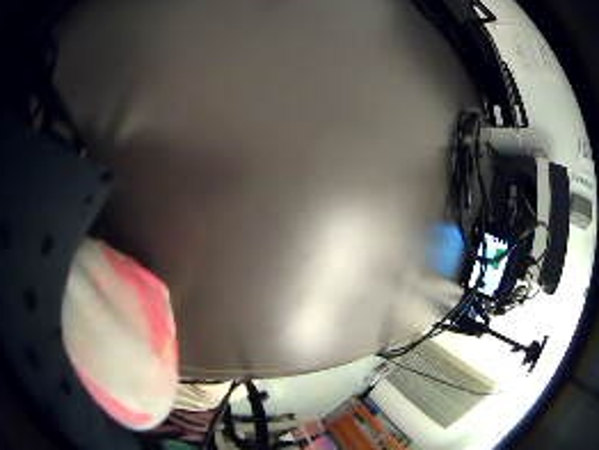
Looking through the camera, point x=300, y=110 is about 68 millimetres away.
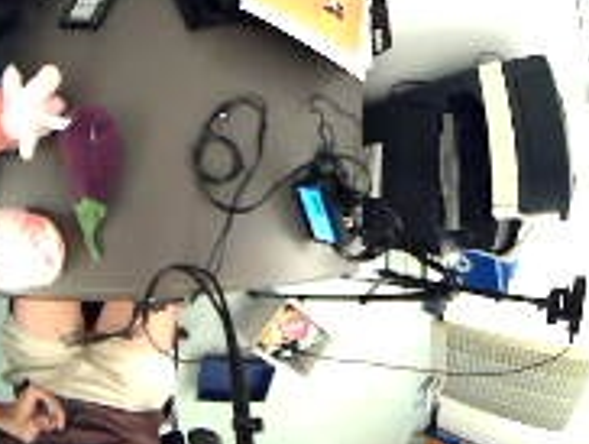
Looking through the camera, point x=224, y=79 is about 399 millimetres away.
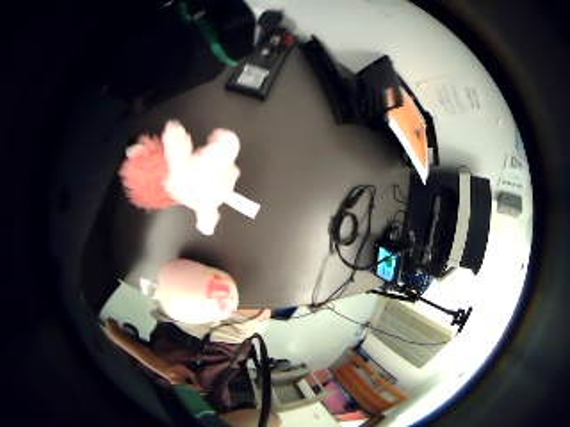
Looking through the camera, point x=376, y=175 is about 345 millimetres away.
